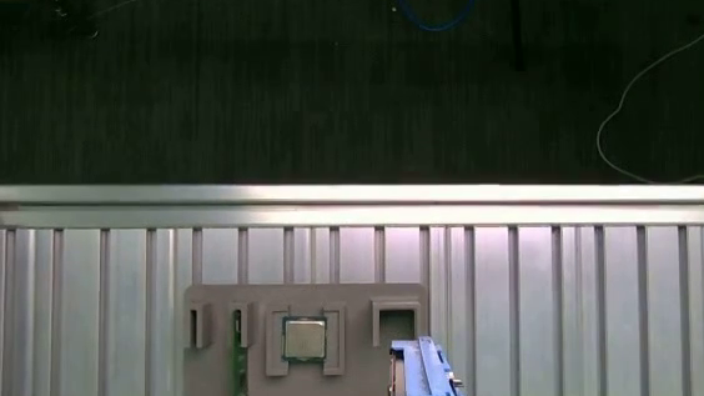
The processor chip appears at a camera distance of 40.7 cm.
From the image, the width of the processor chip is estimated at 3.5 cm.
